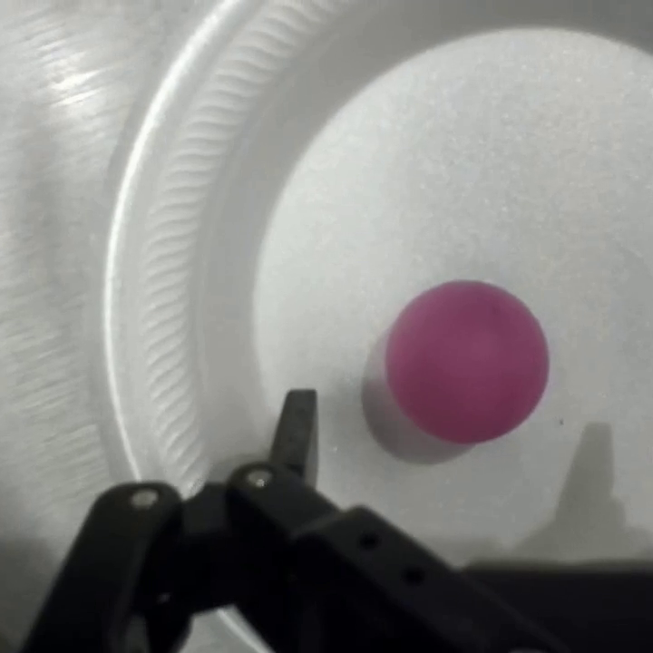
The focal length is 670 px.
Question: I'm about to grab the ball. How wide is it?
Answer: around 1.5 in

